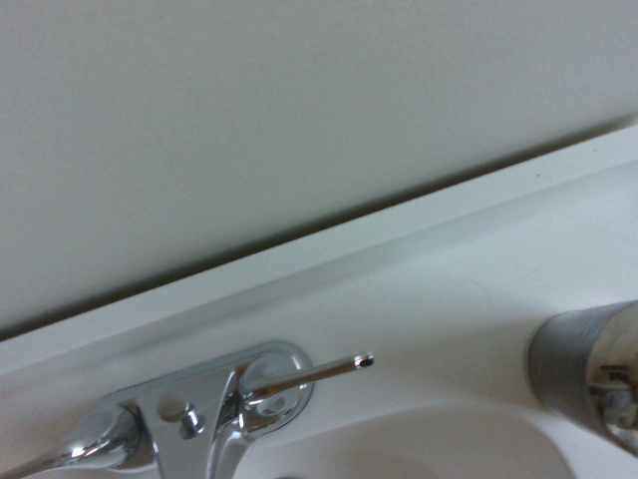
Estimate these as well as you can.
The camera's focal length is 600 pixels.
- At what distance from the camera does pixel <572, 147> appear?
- 309 millimetres
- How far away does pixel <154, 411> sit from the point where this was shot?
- 329 millimetres
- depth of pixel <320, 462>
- 365 millimetres
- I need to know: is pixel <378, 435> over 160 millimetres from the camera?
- yes
